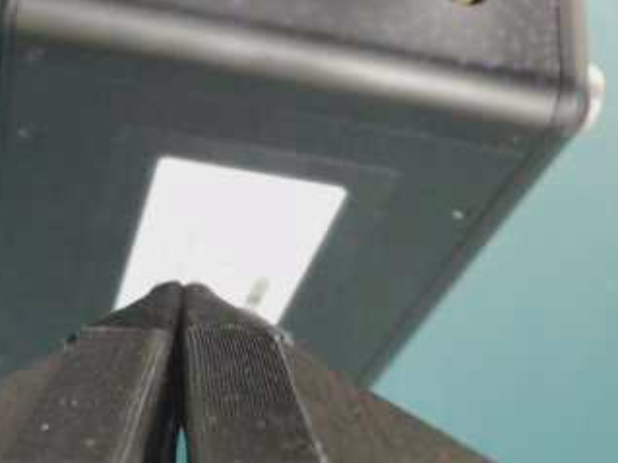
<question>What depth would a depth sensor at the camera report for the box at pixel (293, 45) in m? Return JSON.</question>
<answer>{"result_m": 0.239}</answer>
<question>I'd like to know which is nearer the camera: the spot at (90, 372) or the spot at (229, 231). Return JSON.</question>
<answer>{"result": "spot at (90, 372)"}</answer>
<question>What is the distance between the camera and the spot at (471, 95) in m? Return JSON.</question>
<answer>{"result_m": 0.247}</answer>
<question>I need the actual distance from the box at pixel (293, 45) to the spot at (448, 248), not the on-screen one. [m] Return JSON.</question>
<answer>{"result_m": 0.076}</answer>
